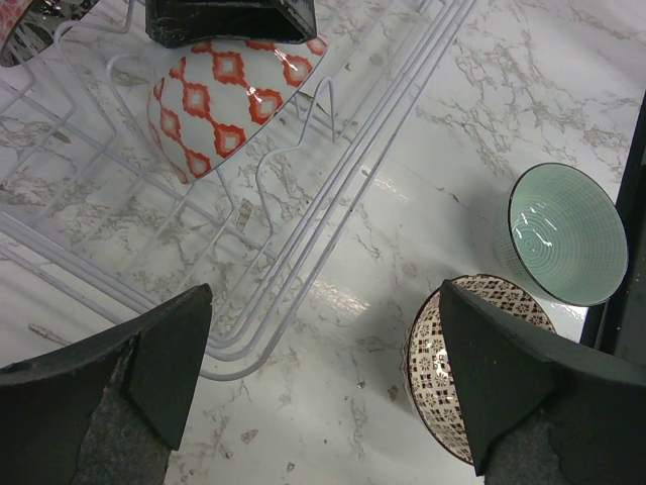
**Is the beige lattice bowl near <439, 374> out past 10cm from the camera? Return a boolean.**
true

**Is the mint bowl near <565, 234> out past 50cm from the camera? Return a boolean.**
false

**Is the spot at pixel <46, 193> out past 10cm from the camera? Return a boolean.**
true

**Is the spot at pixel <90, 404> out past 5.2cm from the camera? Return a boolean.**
true

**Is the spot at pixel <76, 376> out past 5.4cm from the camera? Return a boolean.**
true

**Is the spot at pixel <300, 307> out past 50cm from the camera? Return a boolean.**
false

